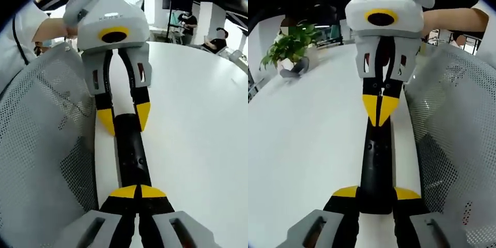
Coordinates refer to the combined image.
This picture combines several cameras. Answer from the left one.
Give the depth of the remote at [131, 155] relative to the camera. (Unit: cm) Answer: 14.7 cm
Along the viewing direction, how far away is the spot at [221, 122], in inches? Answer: 6.8 in
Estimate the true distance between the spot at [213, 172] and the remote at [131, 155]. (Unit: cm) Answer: 14.3 cm
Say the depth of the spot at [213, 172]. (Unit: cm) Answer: 12.1 cm
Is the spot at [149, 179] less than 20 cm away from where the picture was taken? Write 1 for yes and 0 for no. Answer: 1
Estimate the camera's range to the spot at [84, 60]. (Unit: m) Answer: 0.127 m
